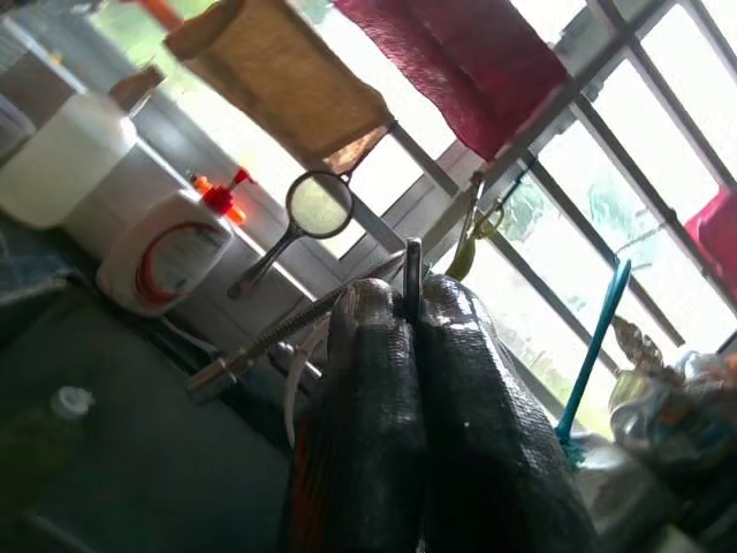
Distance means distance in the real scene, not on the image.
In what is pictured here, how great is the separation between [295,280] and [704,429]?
0.494 m

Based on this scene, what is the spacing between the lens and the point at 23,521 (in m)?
0.430

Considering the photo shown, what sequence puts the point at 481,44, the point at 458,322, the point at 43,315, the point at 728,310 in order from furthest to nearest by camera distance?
the point at 728,310, the point at 481,44, the point at 43,315, the point at 458,322

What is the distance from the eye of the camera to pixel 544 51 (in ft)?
1.886

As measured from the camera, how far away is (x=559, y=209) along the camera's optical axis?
65.5 centimetres

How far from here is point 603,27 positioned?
1.999ft

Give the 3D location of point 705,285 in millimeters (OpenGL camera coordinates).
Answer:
(534, -17, -726)

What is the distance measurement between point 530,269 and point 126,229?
523mm

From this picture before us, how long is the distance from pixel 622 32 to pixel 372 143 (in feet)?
1.231

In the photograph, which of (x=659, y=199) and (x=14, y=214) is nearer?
(x=14, y=214)

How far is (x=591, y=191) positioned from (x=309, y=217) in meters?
0.417

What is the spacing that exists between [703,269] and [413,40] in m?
0.573

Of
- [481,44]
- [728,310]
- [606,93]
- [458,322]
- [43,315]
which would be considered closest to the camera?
[458,322]

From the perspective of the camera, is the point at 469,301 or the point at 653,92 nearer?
the point at 469,301

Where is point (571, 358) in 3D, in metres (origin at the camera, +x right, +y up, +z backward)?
(0.301, -0.128, -0.689)

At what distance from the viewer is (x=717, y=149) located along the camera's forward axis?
2.294 feet

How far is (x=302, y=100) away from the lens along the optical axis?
1.766ft

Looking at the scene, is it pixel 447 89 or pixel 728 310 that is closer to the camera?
pixel 447 89

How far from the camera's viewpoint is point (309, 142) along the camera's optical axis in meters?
0.548

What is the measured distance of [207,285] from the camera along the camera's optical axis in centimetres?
52.7

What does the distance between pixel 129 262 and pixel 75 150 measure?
12.2 centimetres

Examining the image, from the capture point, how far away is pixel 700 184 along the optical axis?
0.705m

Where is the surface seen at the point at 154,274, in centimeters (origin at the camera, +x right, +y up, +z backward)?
(-22.2, 0.0, -46.0)
